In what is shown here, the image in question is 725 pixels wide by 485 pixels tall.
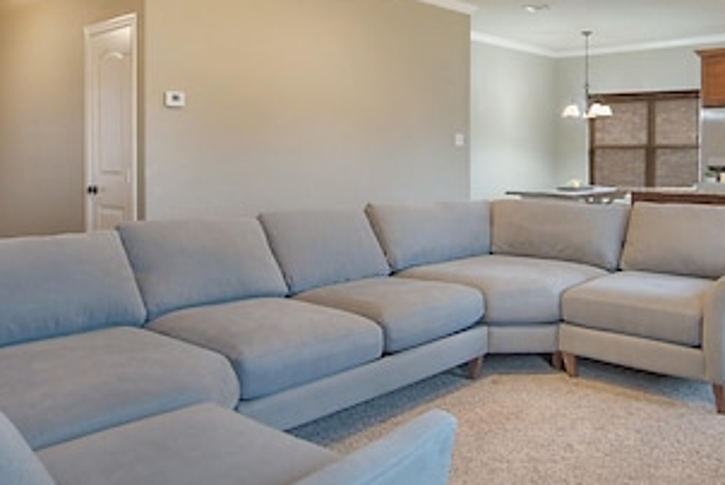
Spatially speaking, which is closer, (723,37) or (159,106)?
(159,106)

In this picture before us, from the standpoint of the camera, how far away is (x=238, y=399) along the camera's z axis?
2.47m

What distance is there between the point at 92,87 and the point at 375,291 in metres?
2.94

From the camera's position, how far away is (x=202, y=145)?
15.6ft

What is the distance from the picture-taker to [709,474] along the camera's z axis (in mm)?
2417

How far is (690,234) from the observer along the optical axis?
356 centimetres

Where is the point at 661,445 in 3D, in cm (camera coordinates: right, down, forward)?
(115, 76, 266)

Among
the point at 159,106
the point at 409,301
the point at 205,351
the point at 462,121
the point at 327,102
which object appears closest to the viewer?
the point at 205,351

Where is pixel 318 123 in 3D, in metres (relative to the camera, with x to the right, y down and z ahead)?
(-0.33, -0.94, 5.41)

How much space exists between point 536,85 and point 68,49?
6.20 m

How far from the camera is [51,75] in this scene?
5548mm

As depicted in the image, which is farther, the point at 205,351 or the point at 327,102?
the point at 327,102

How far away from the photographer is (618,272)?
3805mm

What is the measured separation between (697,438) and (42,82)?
17.3ft

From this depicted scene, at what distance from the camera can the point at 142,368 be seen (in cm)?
220

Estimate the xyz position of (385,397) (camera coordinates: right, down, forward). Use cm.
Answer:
(12, 69, 329)

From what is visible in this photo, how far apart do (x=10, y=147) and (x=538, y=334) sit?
4901mm

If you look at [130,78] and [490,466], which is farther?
[130,78]

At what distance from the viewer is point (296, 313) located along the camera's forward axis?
2877 mm

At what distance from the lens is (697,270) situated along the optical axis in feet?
11.5

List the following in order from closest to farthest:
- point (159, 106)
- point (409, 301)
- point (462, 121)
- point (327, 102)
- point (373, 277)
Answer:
point (409, 301) → point (373, 277) → point (159, 106) → point (327, 102) → point (462, 121)

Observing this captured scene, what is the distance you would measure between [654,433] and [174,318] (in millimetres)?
1943

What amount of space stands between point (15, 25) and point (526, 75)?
6.07 metres
